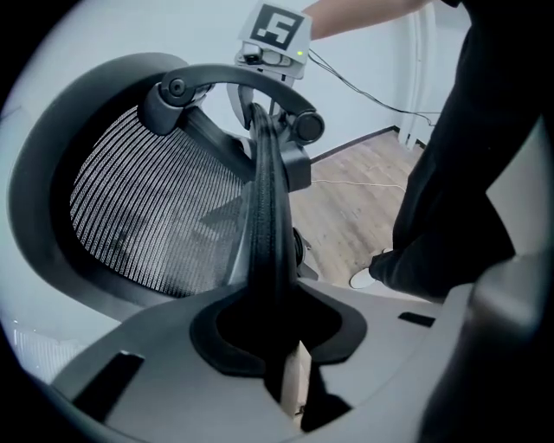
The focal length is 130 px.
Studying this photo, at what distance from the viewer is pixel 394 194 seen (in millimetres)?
1070

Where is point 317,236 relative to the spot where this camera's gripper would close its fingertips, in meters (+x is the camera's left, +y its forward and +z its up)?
(-0.352, 1.033, -0.093)

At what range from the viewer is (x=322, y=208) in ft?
4.140

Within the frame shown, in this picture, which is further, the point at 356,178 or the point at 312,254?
the point at 356,178

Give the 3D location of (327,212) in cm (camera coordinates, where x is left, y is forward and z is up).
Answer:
(-49.1, 122.2, 7.8)

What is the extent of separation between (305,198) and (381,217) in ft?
2.558

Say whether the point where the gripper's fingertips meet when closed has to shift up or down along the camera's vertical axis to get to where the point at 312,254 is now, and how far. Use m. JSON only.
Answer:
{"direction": "down", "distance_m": 0.244}

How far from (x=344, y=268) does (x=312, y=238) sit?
0.376 metres

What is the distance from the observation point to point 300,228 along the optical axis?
1.233m

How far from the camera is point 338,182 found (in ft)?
4.412

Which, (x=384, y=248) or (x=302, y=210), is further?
(x=302, y=210)

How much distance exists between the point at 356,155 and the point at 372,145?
0.371m

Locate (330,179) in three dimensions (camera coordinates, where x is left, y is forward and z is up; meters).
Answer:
(-0.607, 1.400, 0.469)

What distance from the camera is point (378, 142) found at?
1453 mm

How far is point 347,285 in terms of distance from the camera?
0.878 meters

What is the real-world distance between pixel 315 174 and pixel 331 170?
0.642 ft

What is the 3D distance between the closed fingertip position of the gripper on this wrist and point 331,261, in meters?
1.037

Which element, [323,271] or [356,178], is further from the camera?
[356,178]

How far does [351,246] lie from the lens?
1.005 meters

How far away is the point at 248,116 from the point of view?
0.186 metres

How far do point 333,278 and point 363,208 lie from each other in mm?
718

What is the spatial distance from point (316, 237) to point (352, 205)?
48.9 centimetres

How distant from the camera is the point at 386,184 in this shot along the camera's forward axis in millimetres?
1145

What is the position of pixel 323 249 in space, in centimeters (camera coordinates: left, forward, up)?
(-39.5, 107.2, -25.1)
